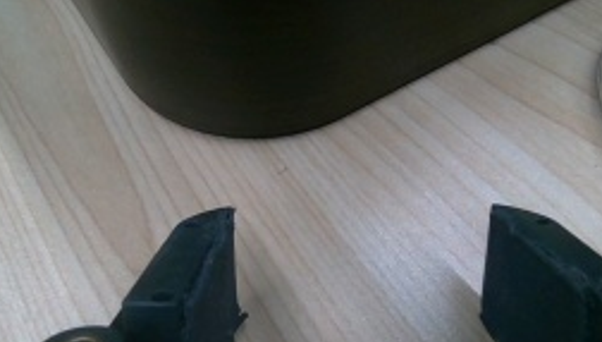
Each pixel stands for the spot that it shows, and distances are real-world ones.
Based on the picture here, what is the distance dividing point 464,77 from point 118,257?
0.329ft

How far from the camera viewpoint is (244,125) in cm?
12.7

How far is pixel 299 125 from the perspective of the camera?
130mm

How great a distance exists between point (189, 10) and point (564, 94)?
10.0 cm

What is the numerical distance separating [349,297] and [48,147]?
0.085 m

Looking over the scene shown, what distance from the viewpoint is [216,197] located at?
123 mm

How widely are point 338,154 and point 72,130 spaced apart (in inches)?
2.69

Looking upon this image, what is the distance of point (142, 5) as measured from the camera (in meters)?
0.105

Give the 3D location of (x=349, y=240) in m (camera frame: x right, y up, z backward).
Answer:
(0.011, -0.016, -0.116)

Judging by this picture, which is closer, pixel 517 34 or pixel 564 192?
pixel 564 192

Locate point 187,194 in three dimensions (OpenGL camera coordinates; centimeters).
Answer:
(-2.7, -0.6, -12.4)

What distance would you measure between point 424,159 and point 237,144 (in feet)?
0.152

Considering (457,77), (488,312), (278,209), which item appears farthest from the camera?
(457,77)

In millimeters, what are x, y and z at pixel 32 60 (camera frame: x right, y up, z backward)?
(-76, 31, -152)

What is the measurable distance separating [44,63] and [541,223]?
13.6cm

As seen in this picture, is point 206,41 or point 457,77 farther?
point 457,77

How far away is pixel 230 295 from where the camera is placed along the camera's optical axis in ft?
0.277

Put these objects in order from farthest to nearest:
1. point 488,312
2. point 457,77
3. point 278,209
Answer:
point 457,77, point 278,209, point 488,312

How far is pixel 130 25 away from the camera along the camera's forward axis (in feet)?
0.370

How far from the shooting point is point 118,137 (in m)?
0.134

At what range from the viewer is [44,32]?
158 mm

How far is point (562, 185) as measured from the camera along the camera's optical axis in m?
0.122
